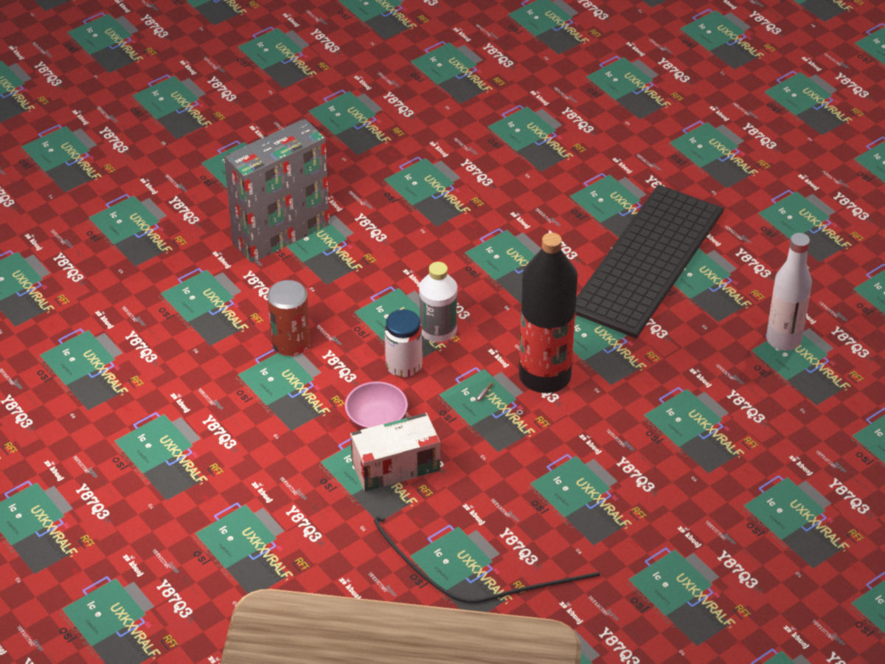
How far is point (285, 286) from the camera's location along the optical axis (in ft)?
11.88

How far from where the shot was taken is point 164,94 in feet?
13.60

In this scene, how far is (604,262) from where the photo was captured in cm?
381.4

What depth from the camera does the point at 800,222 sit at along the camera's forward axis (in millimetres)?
3904

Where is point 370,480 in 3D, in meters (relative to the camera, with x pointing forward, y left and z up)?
(3.461, 0.114, -0.235)

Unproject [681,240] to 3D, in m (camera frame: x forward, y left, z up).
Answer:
(3.847, -0.419, 0.160)

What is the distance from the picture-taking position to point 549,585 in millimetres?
3344

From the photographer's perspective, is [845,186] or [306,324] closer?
[306,324]

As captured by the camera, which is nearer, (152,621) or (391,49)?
(152,621)

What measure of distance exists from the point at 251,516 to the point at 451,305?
50.5 centimetres

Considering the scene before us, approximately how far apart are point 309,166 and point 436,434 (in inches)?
23.03

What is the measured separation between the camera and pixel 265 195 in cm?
374.5

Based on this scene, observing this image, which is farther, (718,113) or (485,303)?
(718,113)

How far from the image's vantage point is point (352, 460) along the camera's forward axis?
11.503ft

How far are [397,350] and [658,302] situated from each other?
47.7 centimetres

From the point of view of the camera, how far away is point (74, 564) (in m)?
3.38

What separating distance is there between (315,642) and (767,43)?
196.7 cm

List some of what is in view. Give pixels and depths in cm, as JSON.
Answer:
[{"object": "can", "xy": [288, 317], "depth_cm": 360.7}, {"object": "bowl", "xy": [375, 404], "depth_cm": 359.9}]
